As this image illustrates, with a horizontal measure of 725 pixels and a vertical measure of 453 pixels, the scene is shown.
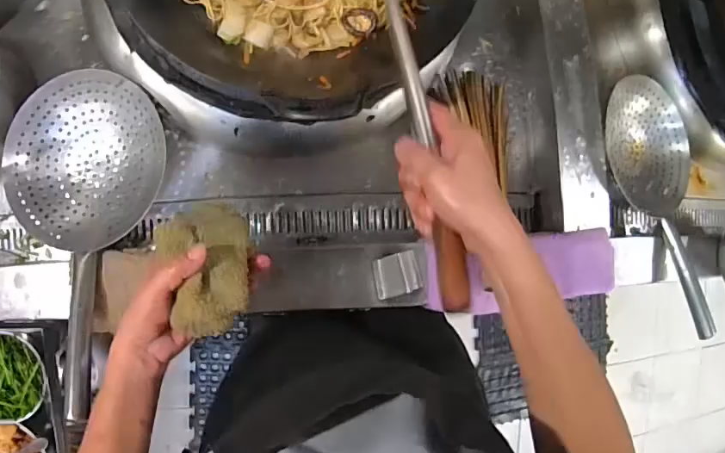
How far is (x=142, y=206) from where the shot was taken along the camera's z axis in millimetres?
604

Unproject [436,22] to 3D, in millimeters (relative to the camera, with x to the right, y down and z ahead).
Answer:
(93, -237, 583)

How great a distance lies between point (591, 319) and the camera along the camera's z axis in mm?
1523

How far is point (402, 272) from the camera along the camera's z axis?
0.643 m

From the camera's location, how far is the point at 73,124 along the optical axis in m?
0.632

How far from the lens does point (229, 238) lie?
1.687 feet

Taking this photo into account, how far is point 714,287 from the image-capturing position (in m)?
1.630

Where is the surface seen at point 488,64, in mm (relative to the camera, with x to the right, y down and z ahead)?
(200, -249, 778)

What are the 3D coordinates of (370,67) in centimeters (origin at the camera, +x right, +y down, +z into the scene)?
(1.3, -18.0, 58.1)

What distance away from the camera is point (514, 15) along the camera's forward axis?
2.616 feet

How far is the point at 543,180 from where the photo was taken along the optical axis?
78.1cm

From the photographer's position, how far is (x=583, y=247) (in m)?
0.735
